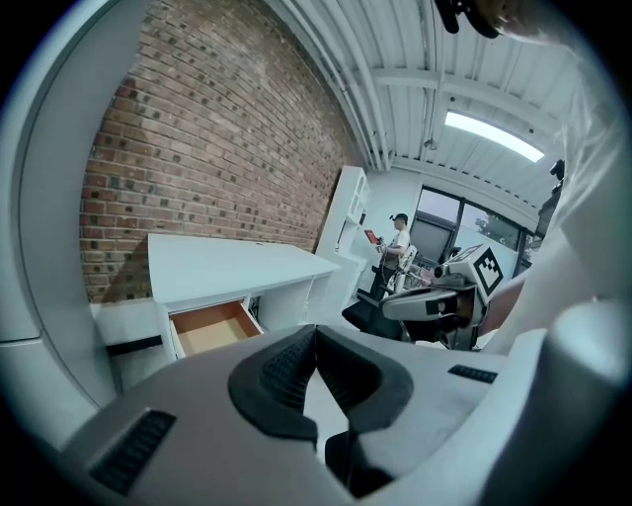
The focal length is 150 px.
the spot at pixel [293, 155] vs the drawer at [213, 327], which is further away
the spot at pixel [293, 155]
dist the spot at pixel [322, 229] to the drawer at [213, 327] in cm? No need to be exact. Don't use digits.
one hundred eighty-five centimetres
Does the spot at pixel [309, 256] fall at a range of less than 60 centimetres from the camera?
no
When you look at this picture and think about how far things are from the camera, which would you say is nearer, the spot at pixel [319, 125] or the spot at pixel [275, 139]?
the spot at pixel [275, 139]
What's the depth of the spot at pixel [252, 286] in this frame in cm? No need to be exact. Don't use digits.
fifty centimetres
If I'm looking through this camera, how far away is the spot at pixel [312, 210] in cm? No need to be exact. Don't use digits.
one hundred seventy-eight centimetres
Looking at this photo, what's the depth of the spot at pixel [322, 229] in cm? No need to be exact. Don't use digits.
two hundred sixteen centimetres
